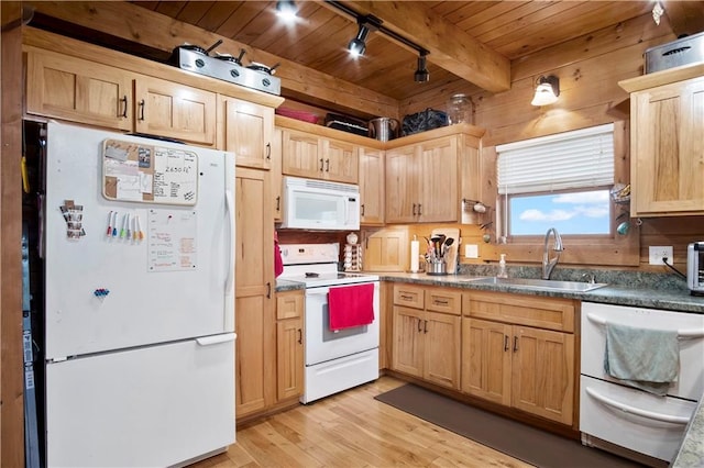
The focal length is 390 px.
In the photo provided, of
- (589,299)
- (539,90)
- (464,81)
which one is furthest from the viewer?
(464,81)

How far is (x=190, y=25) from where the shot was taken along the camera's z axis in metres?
2.66

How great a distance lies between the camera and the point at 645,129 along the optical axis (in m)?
2.31

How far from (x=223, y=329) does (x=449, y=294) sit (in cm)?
160

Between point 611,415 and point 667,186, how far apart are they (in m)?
1.32

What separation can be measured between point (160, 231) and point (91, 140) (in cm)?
50

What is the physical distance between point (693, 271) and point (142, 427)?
292 cm

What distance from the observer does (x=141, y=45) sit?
2.50 m

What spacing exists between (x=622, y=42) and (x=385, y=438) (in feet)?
9.90

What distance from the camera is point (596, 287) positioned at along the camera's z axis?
2.55m

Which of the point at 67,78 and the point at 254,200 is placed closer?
the point at 67,78

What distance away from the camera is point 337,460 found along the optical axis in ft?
7.03

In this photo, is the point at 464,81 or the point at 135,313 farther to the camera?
the point at 464,81

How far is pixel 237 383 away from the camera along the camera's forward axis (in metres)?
2.44

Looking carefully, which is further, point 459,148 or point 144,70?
point 459,148

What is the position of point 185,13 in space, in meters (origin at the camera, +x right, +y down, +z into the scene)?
(-1.07, -1.42, 2.53)

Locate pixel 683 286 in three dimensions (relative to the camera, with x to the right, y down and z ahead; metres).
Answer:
(2.00, 0.32, 2.37)

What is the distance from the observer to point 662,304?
1.97 metres

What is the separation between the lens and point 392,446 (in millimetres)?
2279

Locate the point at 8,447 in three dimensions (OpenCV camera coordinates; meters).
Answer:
(-1.13, 0.70, 1.29)

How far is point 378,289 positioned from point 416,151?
126 cm

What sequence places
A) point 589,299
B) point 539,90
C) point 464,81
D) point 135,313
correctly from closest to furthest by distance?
point 135,313
point 589,299
point 539,90
point 464,81

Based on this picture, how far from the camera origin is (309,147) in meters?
3.17
